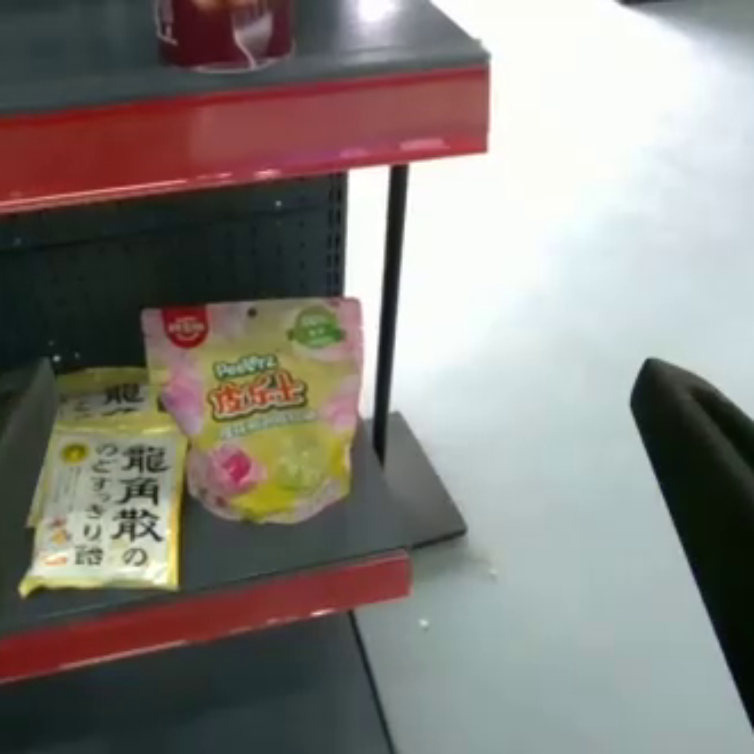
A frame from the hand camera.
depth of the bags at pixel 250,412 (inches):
24.8
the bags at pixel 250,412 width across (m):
0.161
